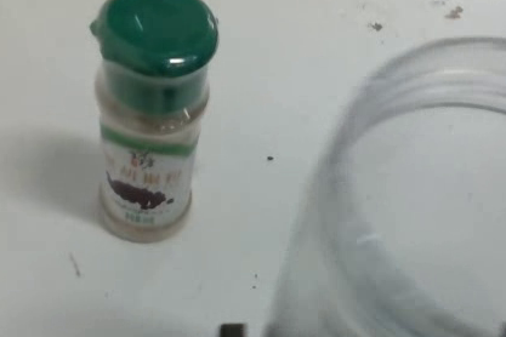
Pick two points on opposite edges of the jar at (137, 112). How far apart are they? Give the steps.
Real span ≈ 3.4 cm
Opposite edges: (100, 112), (203, 112)
Span in the image = 203 - 100 = 103 px
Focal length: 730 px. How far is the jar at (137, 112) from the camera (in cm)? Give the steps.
Depth = focal length × real span / span in the image = 730 × 3.4 / 103 = 24.1 cm
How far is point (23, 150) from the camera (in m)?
0.318
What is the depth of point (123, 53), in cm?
21.9
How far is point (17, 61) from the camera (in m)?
0.340
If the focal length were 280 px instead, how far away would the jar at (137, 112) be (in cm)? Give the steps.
Depth = focal length × real span / span in the image = 280 × 3.4 / 103 = 9.2 cm
